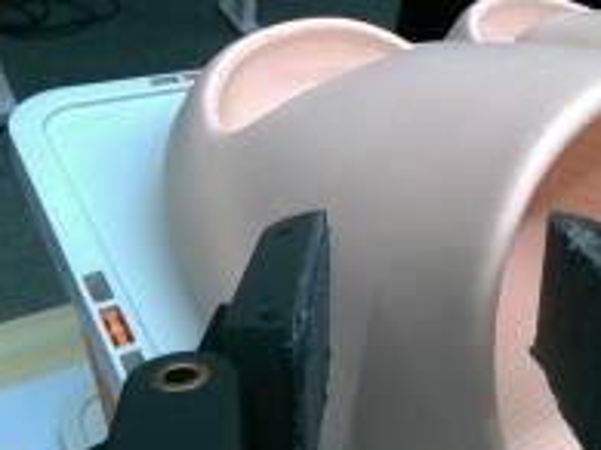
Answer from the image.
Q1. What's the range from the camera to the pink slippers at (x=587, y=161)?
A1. 163 millimeters, roughly.

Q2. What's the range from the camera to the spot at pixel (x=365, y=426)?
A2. 115 millimeters, roughly.

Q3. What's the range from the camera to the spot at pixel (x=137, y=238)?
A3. 180 millimeters, roughly.

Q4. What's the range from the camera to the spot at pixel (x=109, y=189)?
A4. 194 millimeters, roughly.

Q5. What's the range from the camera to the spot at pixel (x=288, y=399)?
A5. 73 millimeters, roughly.

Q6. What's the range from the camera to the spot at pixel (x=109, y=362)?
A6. 154 millimeters, roughly.

